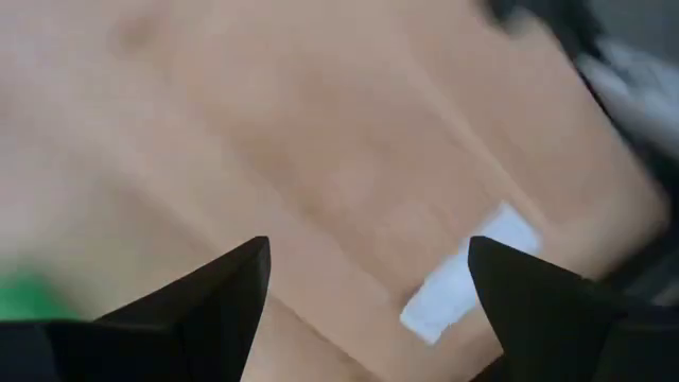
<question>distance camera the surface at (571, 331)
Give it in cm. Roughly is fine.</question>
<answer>7cm</answer>
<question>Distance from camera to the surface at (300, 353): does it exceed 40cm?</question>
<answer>no</answer>
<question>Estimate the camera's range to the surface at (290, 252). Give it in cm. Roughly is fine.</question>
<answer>19cm</answer>
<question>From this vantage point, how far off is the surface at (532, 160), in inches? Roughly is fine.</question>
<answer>7in</answer>
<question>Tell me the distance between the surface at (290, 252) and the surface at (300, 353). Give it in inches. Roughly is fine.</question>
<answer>3in</answer>
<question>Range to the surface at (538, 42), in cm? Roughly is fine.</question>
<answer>17cm</answer>
